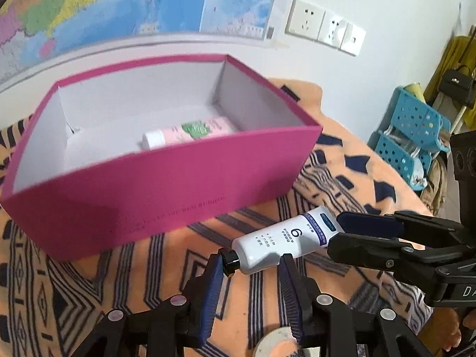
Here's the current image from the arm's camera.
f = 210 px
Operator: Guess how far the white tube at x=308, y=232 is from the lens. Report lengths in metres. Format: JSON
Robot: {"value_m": 0.142}
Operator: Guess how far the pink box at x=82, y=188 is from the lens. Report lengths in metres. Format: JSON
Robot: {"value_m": 0.108}
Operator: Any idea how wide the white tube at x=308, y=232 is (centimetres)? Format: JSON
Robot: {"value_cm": 2.5}
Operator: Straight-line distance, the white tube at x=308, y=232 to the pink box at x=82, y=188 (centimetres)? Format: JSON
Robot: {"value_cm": 15.7}
